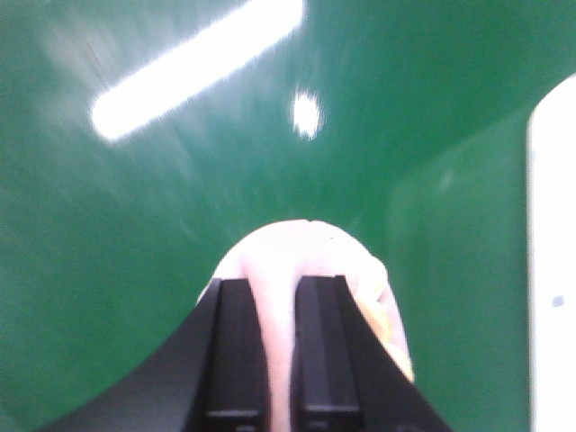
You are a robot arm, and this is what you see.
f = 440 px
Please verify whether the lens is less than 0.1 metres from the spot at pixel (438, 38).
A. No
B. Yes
A.
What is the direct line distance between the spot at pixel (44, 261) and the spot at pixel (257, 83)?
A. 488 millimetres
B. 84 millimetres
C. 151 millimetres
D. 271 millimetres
C.
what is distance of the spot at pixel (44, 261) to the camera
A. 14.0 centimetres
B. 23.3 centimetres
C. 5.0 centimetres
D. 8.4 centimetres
B.
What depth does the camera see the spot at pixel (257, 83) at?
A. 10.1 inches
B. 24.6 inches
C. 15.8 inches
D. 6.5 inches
A.
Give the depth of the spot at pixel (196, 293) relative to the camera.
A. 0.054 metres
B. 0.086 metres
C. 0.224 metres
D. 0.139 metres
C.
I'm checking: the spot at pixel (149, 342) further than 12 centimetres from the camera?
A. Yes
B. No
A.
